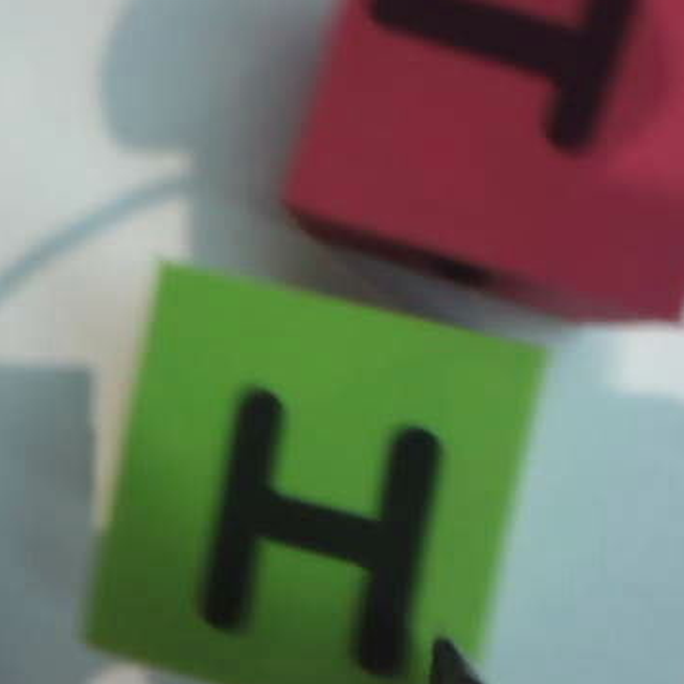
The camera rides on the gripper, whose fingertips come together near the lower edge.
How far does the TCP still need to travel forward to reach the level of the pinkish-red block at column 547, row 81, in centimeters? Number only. 4.5
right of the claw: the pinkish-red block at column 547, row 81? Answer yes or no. Yes
